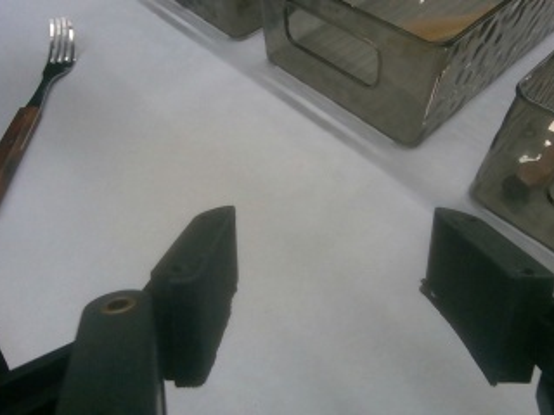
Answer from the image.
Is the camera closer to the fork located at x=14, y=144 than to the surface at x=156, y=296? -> Nope
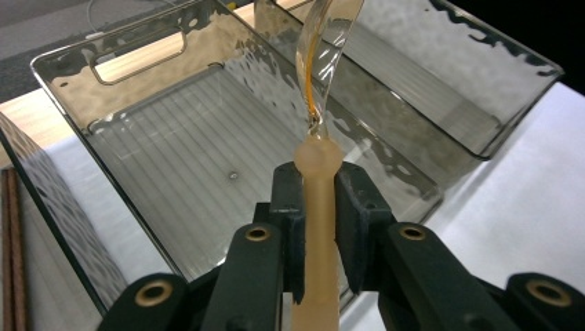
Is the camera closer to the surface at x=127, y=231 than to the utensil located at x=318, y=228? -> Nope
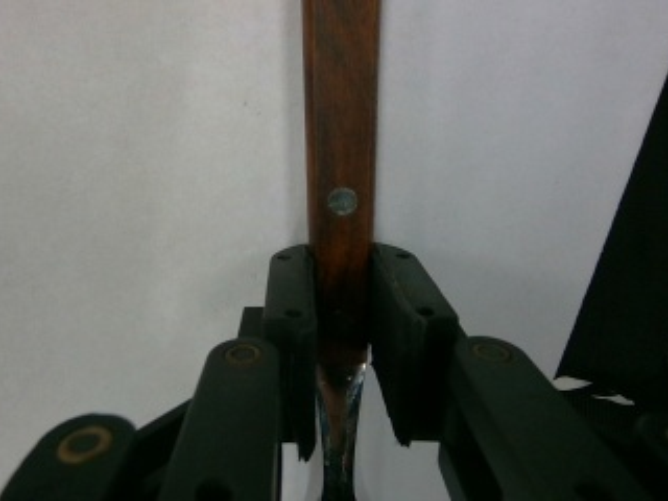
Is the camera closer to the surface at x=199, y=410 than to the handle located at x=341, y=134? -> Yep
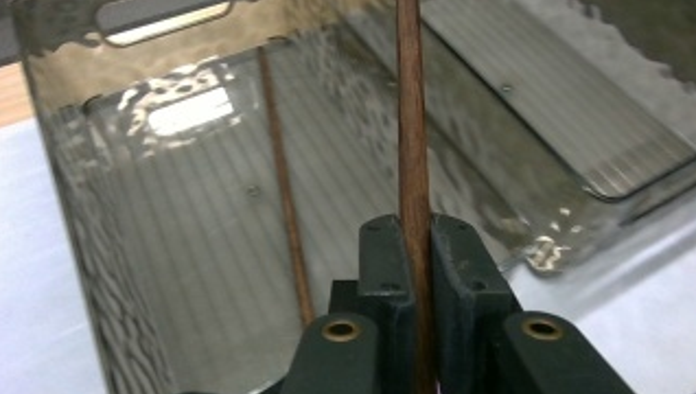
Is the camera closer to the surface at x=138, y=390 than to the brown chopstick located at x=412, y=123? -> Nope
